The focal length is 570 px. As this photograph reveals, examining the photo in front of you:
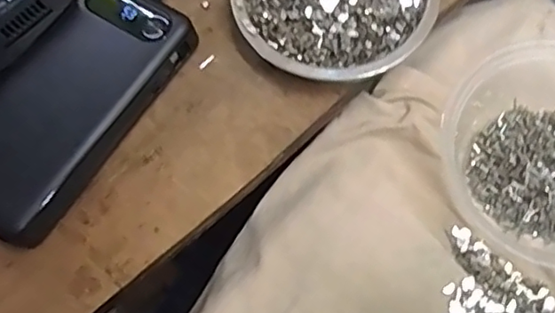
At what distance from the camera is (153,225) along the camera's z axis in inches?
13.09

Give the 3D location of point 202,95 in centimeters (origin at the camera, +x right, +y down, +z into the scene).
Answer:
(-4.4, -3.7, 35.5)

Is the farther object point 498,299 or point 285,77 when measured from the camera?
point 285,77

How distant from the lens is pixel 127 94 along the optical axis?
337 millimetres

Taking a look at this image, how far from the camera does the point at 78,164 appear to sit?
1.086 feet

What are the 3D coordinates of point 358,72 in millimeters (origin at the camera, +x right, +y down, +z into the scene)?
(47, -48, 322)

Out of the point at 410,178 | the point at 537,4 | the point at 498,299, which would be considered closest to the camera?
the point at 498,299

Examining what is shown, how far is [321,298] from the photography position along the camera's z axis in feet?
1.09

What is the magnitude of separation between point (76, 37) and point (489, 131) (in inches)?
10.24

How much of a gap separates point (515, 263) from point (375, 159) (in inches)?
4.19

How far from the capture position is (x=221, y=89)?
35.7 centimetres

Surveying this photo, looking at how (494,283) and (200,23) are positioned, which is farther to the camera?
(200,23)

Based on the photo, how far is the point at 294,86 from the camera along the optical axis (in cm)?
35.2

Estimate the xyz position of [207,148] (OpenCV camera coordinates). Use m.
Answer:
(-0.040, -0.005, 0.344)

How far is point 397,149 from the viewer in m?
0.35

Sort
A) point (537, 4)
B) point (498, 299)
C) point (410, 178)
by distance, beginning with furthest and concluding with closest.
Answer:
point (537, 4) → point (410, 178) → point (498, 299)

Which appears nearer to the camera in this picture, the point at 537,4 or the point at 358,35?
the point at 358,35

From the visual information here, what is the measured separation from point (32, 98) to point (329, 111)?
0.17 meters

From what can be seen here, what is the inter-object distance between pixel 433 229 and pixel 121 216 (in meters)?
0.18

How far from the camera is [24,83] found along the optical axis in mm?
354

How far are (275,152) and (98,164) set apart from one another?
0.10 meters

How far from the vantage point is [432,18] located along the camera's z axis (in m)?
0.32

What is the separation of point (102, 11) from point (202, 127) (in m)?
0.09
